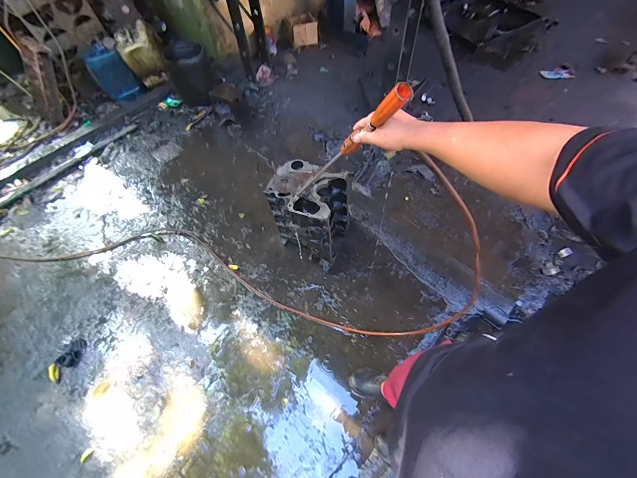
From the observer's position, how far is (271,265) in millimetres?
1574

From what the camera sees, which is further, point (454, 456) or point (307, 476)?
point (307, 476)

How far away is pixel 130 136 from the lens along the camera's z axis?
7.189ft

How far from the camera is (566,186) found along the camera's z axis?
29.4 centimetres

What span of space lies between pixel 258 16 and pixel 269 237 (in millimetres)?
1731

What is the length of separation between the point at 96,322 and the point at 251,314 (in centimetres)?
78.5

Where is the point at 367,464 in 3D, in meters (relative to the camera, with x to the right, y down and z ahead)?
(0.187, 0.869, 1.118)

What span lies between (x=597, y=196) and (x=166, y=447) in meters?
1.54

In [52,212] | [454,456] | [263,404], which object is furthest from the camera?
[52,212]

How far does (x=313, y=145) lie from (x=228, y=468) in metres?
1.81

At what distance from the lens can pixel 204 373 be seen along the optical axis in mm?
1310

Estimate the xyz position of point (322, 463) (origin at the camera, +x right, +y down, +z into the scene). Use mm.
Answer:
(16, 858, 1108)

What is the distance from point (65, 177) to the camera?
2.00m

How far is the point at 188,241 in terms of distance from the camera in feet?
5.50

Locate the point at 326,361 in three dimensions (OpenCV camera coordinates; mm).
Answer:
(35, 556, 1321)

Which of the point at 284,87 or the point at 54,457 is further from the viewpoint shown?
the point at 284,87

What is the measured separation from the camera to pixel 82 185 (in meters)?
1.96

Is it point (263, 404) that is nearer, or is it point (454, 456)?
point (454, 456)

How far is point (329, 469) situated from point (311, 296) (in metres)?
0.69

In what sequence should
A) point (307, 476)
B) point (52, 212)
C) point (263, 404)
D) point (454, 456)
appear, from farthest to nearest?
point (52, 212) → point (263, 404) → point (307, 476) → point (454, 456)

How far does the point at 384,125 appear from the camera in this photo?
1.774ft

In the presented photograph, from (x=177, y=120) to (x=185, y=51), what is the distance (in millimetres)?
515

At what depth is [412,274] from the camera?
149.8 cm
